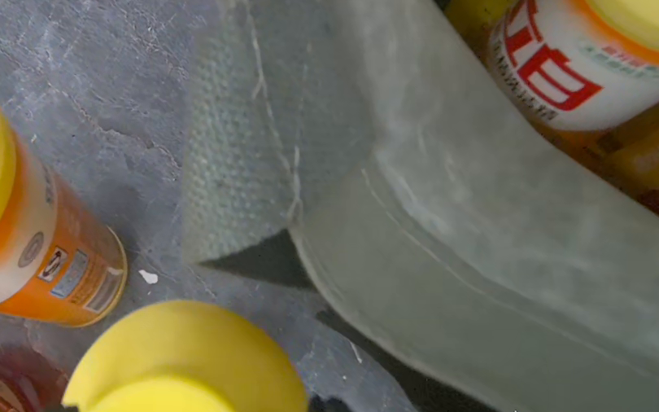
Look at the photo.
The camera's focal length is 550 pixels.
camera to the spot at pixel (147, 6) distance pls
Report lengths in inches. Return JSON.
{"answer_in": 13.5}

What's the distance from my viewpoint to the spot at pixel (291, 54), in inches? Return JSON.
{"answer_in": 4.1}

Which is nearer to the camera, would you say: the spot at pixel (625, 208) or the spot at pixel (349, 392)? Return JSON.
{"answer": "spot at pixel (625, 208)"}

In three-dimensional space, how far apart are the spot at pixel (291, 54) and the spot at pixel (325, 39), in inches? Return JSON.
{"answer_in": 0.5}

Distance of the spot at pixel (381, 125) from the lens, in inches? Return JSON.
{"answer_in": 5.1}

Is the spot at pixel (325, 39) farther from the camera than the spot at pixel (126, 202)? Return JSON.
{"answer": false}

